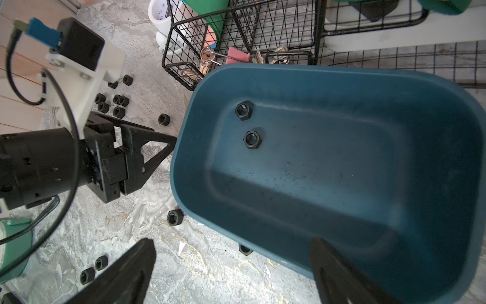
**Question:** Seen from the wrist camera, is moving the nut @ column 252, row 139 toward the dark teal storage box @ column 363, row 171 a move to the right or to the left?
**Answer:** right

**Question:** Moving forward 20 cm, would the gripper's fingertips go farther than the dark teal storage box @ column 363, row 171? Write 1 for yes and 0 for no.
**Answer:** 1

